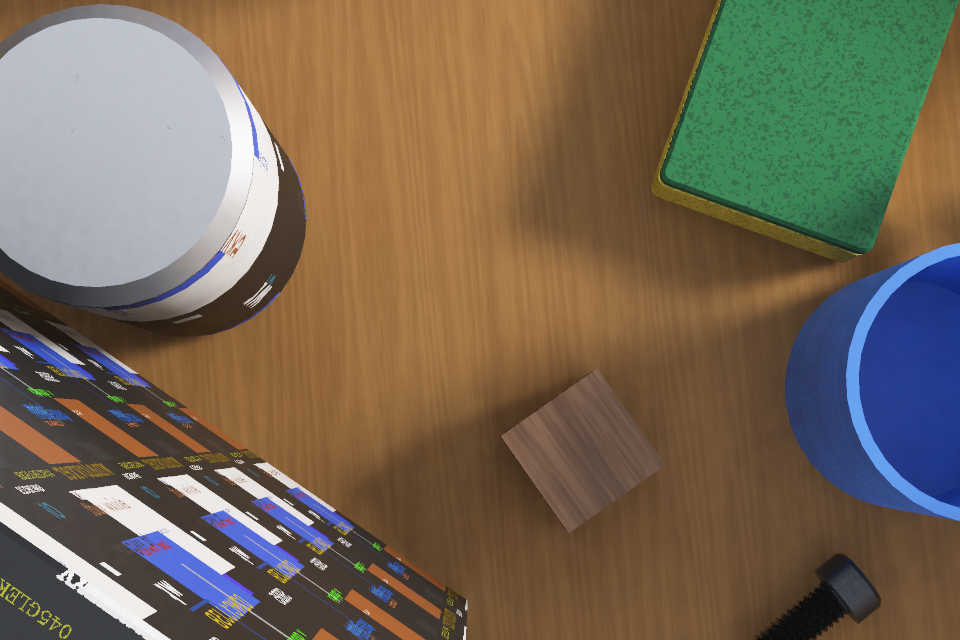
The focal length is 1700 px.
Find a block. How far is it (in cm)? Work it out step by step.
Pixel: (582, 450)
Edge pixels: (548, 402), (616, 499)
Apparent size = √((616 - 548)² + (499 - 402)²) = 118 px
True size ≈ 3.1 cm
Depth = focal length × true size / apparent size = 1700 × 3.1 / 118 = 44.7 cm
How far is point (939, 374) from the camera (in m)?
0.48
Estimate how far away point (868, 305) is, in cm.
40.2
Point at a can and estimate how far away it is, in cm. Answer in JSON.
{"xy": [140, 175], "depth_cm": 36.2}
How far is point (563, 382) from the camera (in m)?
0.48
